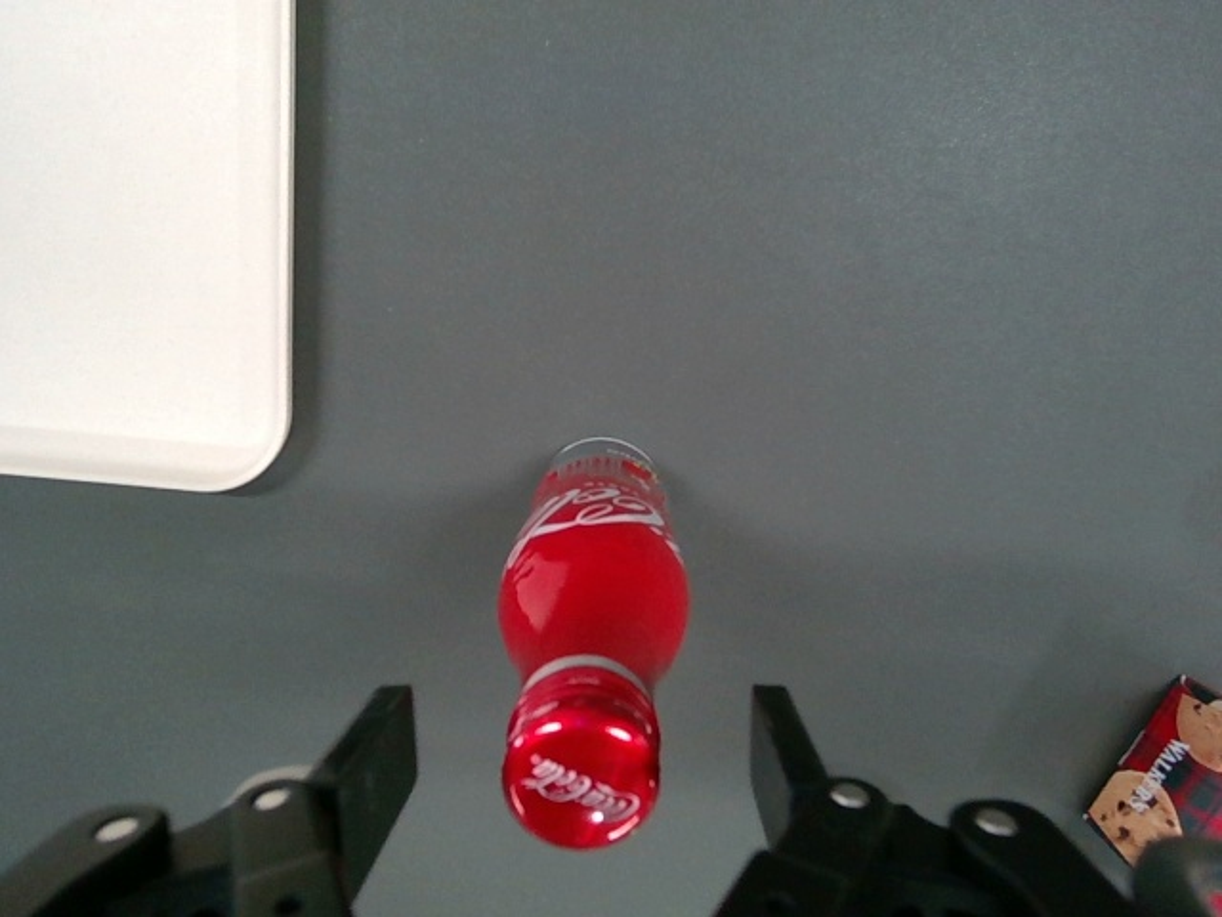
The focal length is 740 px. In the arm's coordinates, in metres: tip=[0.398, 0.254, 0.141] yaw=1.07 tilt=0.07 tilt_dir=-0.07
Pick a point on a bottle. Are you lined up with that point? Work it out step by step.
Bottle: at (589, 608)
Where the gripper would land: (573, 712)
Offset right in the image ≈ 0.004 m
Offset up in the image ≈ 0.017 m
Image right, in the arm's axes = (cos(yaw), sin(yaw)) = (cos(1.07), sin(1.07)) = (0.480, 0.877)
Image up, in the arm's axes = (-sin(yaw), cos(yaw)) = (-0.877, 0.480)
Move = offset right * image right + offset up * image up = 0.004 * (0.480, 0.877) + 0.017 * (-0.877, 0.480) = (-0.013, 0.012) m
New position = tip + move = (0.398, 0.254) + (-0.013, 0.012) = (0.385, 0.266) m
Distance to move = sqrt((-0.013)^2 + 0.012^2) = 0.018 m
Lined up (within 0.02 m)? 0.018 < 0.02, so yes
